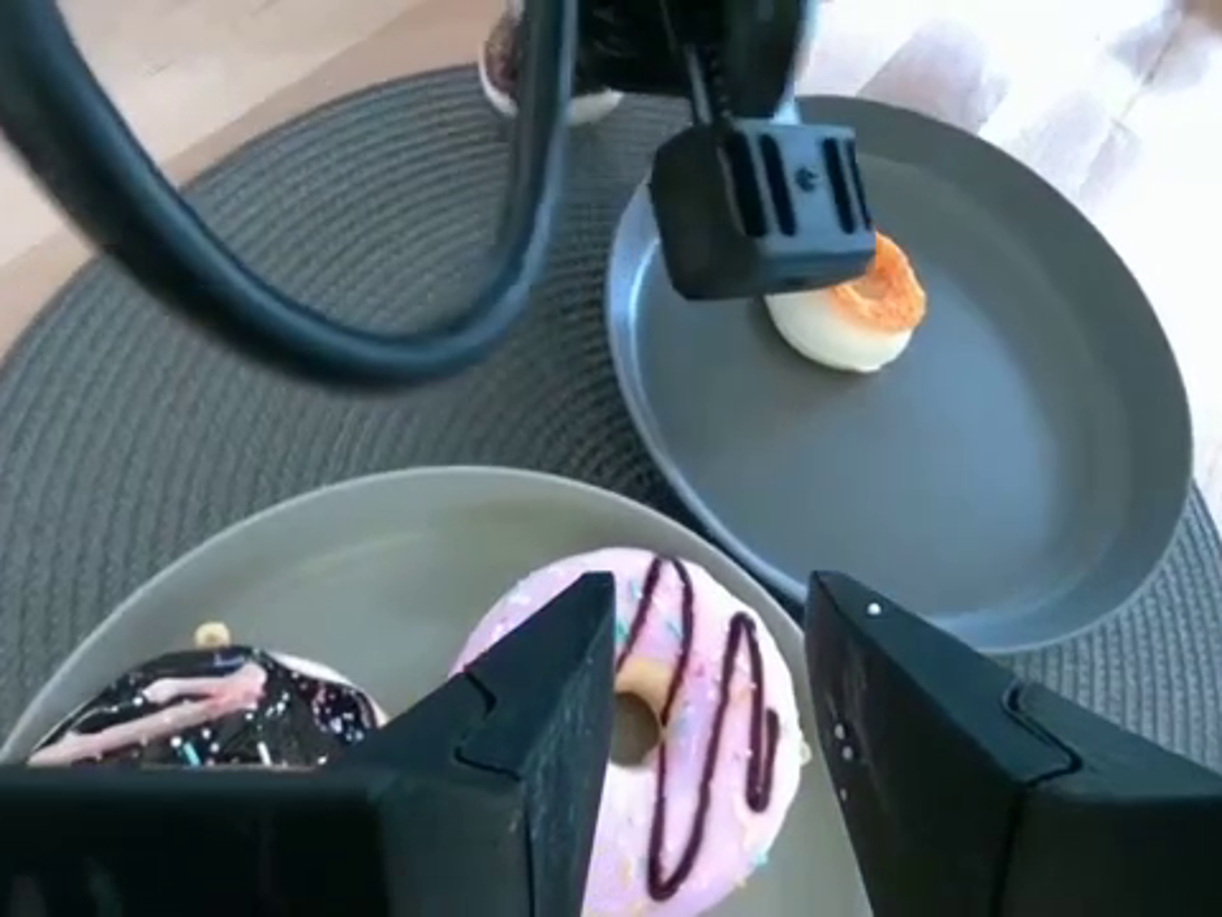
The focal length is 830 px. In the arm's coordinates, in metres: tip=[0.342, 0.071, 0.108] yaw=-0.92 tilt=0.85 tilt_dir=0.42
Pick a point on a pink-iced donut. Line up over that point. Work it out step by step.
Pink-iced donut: pixel (675, 742)
Spot straight below the gripper: (547, 740)
Error right in the image ≈ 0.024 m
Error up in the image ≈ -0.003 m
Image right, in the arm's axes = (cos(yaw), sin(yaw)) = (cos(-0.92), sin(-0.92)) = (0.606, -0.796)
Image up, in the arm's axes = (-sin(yaw), cos(yaw)) = (0.796, 0.606)
Move = error right × image right + error up × image up = 0.024 × (0.606, -0.796) + (-0.003) × (0.796, 0.606) = (0.012, -0.021) m
New position = tip + move = (0.342, 0.071) + (0.012, -0.021) = (0.354, 0.050) m
Distance to move = √(0.012² + (-0.021)²) = 0.024 m
Already lined up (within 0.02 m)? 0.024 ≥ 0.02, so no
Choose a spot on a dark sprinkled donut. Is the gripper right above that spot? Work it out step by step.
Dark sprinkled donut: pixel (182, 714)
Spot straight below the gripper: (547, 740)
Error right in the image ≈ -0.079 m
Error up in the image ≈ -0.003 m
Image right, in the arm's axes = (cos(yaw), sin(yaw)) = (cos(-0.92), sin(-0.92)) = (0.606, -0.796)
Image up, in the arm's axes = (-sin(yaw), cos(yaw)) = (0.796, 0.606)
Move = error right × image right + error up × image up = -0.079 × (0.606, -0.796) + (-0.003) × (0.796, 0.606) = (-0.050, 0.061) m
New position = tip + move = (0.342, 0.071) + (-0.050, 0.061) = (0.292, 0.132) m
Distance to move = √((-0.050)² + 0.061²) = 0.079 m
Lined up (within 0.02 m)? 0.079 ≥ 0.02, so no
